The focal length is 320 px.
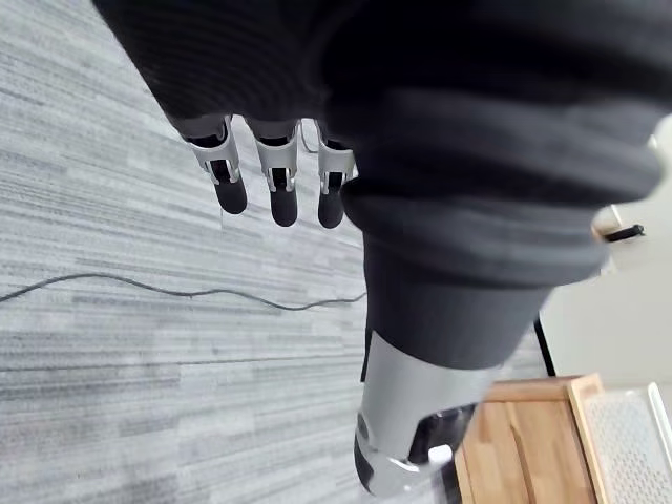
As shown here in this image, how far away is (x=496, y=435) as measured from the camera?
1.01 m

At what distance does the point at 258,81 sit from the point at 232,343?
2.294 ft

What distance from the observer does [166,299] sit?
0.63m

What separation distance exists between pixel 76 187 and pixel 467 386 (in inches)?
29.92

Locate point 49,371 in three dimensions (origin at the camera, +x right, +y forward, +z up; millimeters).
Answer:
(-458, 491, -168)

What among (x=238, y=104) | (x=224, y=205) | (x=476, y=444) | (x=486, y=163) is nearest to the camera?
(x=486, y=163)

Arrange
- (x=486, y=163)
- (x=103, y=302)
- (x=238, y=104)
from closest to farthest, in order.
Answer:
1. (x=486, y=163)
2. (x=238, y=104)
3. (x=103, y=302)

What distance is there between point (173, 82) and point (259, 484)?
30.05 inches

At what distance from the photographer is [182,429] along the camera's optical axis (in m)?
0.58

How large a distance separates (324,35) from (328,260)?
3.026 ft

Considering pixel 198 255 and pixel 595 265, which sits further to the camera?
pixel 198 255

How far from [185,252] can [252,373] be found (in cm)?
30.3

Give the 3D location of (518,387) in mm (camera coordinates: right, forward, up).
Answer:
(537, 984, -386)

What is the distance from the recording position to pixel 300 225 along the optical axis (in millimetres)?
943

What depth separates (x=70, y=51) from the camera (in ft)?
2.16

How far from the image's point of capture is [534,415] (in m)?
0.93

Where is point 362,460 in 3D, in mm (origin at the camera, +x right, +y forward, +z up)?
(5, 94, -58)

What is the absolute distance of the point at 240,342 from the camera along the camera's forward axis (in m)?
0.71

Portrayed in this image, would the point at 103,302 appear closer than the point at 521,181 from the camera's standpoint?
No

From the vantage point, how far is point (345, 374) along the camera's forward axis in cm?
88.3

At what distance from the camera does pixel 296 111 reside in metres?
0.08

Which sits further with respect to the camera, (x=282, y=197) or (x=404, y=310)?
(x=282, y=197)

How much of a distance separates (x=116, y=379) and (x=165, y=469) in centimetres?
17.7
